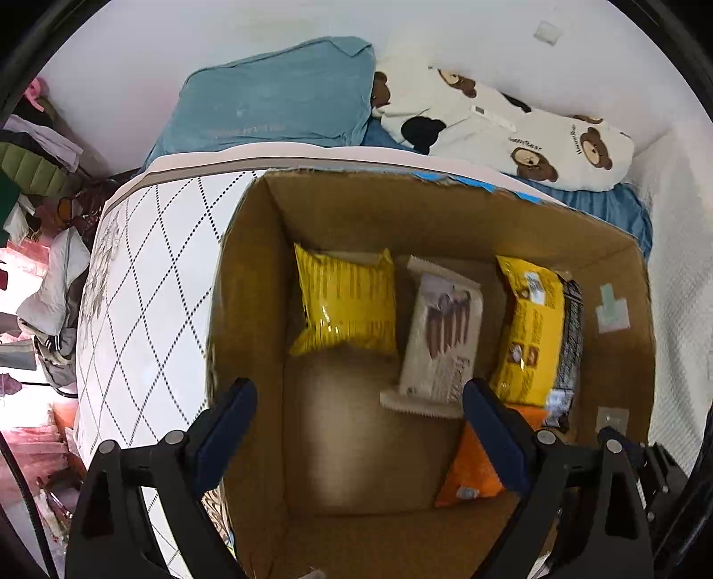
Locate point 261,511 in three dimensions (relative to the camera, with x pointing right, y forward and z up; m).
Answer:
(-0.063, 0.130, -0.134)

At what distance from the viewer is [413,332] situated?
0.628ft

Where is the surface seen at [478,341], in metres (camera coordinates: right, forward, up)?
(0.102, 0.217, -0.034)

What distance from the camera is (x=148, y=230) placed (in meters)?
0.22

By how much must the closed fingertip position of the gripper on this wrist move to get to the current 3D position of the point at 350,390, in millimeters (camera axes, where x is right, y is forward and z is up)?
(-7, 75, -34)

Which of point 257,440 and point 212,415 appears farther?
point 257,440

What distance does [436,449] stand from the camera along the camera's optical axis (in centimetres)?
19.7

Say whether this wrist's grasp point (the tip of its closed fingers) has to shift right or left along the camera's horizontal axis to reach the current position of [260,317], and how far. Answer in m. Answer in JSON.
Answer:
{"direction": "left", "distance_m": 0.059}

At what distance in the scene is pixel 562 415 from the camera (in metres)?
0.19

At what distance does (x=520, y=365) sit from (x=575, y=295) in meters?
0.10

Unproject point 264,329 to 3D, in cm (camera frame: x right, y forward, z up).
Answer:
(-5.9, 16.5, -1.8)

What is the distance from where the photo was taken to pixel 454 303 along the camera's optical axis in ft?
0.65

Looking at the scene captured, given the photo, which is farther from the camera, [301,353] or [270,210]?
[301,353]

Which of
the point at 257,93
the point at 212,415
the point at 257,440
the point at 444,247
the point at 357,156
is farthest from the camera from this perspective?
the point at 257,93

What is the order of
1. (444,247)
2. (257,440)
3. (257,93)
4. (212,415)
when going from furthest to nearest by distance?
(257,93) > (444,247) > (257,440) > (212,415)

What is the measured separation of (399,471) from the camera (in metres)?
0.19

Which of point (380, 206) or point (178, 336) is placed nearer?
point (380, 206)

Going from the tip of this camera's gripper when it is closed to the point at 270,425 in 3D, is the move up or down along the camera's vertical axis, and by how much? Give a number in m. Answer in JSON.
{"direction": "down", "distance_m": 0.051}

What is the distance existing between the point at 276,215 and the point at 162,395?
198 millimetres

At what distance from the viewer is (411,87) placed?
23.81 inches

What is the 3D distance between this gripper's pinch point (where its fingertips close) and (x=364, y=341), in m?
0.05

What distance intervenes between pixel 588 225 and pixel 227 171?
0.33 metres

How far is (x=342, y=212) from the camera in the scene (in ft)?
0.56

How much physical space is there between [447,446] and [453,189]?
0.20 m

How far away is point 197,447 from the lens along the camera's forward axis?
2.55 inches

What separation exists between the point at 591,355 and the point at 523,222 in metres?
0.18

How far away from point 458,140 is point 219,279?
76.0 centimetres
